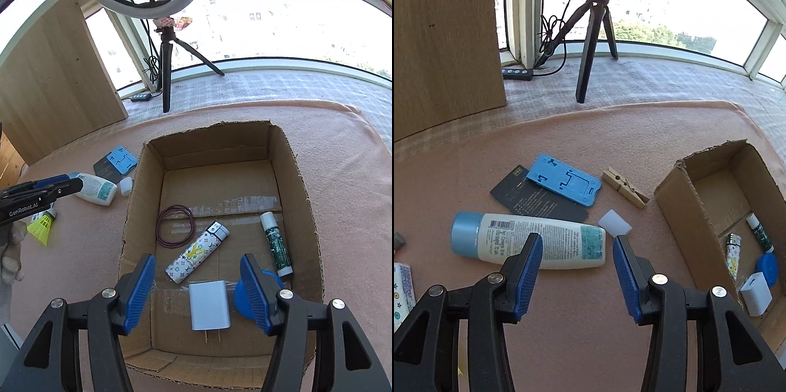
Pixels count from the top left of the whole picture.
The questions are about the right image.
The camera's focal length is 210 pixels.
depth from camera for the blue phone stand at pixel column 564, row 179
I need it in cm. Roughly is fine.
22

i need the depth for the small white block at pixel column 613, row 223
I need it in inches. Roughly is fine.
8

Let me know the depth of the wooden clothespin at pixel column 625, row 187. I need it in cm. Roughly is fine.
22

